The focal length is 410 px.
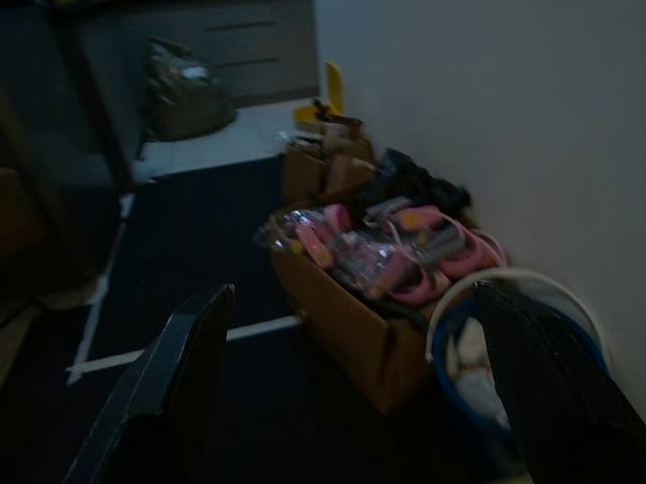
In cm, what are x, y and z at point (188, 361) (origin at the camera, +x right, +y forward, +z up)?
(-2.5, 7.5, -2.3)

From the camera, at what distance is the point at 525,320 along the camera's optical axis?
80 mm

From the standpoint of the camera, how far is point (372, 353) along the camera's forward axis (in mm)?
860

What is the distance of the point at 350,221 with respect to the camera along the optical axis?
1.089 meters

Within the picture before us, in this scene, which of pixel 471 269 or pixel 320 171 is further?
pixel 320 171

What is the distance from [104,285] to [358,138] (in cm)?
102.7

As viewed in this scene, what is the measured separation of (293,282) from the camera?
1.039m

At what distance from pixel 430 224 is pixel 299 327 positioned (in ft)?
1.590

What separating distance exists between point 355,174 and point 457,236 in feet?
1.662

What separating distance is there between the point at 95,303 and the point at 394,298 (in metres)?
0.989

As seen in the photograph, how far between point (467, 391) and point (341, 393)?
1.123ft

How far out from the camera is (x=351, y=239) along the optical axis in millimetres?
992

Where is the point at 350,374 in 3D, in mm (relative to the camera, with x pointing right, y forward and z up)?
(69, 1017, -341)

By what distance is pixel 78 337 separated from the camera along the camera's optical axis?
120.1 centimetres

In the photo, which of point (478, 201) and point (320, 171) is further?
point (320, 171)

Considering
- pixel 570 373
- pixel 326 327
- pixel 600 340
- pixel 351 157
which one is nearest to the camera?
pixel 570 373

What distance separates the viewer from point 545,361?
7.5 centimetres

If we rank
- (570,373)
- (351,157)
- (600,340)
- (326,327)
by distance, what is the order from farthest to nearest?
(351,157), (326,327), (600,340), (570,373)

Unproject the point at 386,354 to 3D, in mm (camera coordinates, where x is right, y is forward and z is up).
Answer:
(129, 842, -241)

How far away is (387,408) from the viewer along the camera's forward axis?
3.073ft

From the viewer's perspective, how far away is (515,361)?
8.6 cm

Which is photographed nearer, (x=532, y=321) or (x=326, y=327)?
(x=532, y=321)

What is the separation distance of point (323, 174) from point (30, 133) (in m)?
0.853
